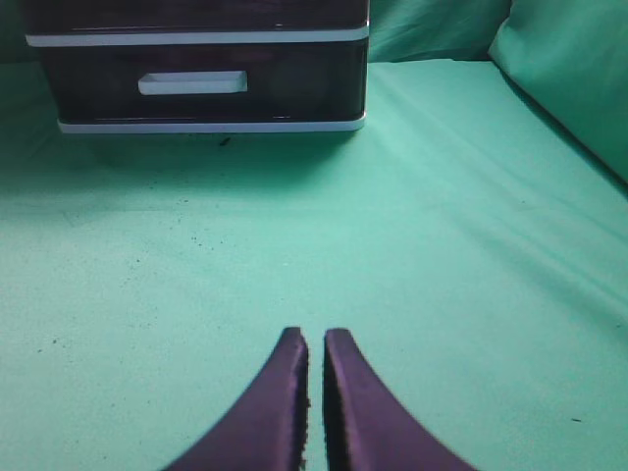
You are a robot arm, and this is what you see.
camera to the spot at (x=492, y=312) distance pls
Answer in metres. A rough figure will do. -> 0.28
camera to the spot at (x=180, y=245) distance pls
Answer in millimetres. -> 334
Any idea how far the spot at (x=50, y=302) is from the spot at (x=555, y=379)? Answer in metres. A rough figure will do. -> 0.29
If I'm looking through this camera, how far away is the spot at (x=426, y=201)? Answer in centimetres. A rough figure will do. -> 37
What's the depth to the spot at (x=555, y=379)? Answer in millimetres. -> 248
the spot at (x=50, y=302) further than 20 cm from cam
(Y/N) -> Y
